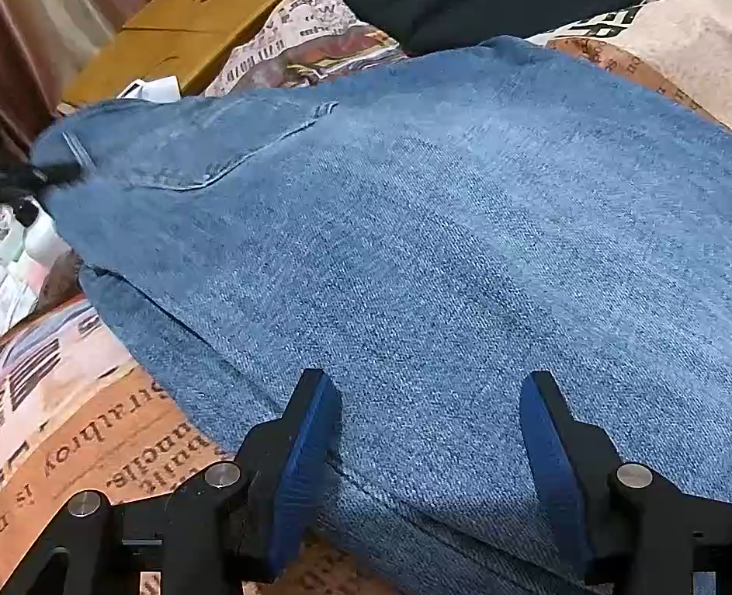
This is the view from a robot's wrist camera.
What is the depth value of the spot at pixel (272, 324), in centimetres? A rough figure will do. 14 centimetres
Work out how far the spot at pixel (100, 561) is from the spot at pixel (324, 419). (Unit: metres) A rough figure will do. 0.06 metres
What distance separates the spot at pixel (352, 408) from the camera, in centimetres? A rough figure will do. 12 centimetres
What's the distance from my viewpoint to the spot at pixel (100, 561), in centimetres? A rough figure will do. 6 centimetres
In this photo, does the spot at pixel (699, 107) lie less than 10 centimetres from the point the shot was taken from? no
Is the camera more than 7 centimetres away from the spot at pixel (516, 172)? yes
